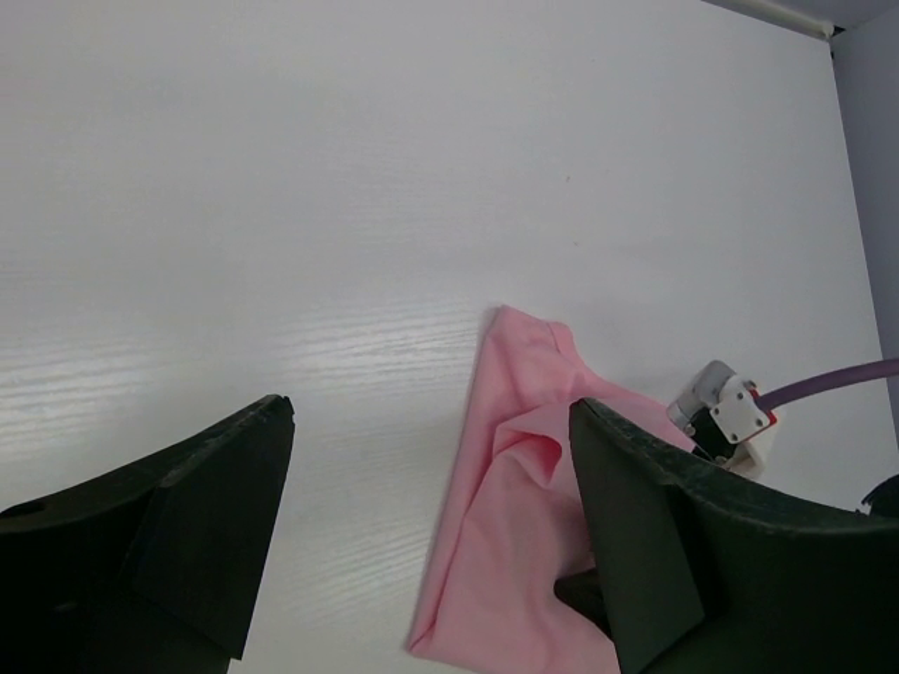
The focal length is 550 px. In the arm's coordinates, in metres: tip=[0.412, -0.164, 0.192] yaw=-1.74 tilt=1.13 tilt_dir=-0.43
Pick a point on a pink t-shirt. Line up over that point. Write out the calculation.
Pink t-shirt: pixel (520, 548)
Spot straight below the gripper: (288, 425)
Offset right in the picture: about 0.154 m
Offset up in the picture: about -0.080 m
Picture right, in the arm's axes = (cos(yaw), sin(yaw)) = (cos(-1.74), sin(-1.74)) = (-0.168, -0.986)
Picture up, in the arm's axes = (-sin(yaw), cos(yaw)) = (0.986, -0.168)
Move = offset right * picture right + offset up * picture up = 0.154 * (-0.168, -0.986) + (-0.080) * (0.986, -0.168) = (-0.105, -0.138) m
Target = tip + move = (0.412, -0.164) + (-0.105, -0.138) = (0.307, -0.302) m
Length of the move = sqrt((-0.105)^2 + (-0.138)^2) = 0.173 m
Lined up before moving (within 0.02 m)? 0.173 >= 0.02, so no
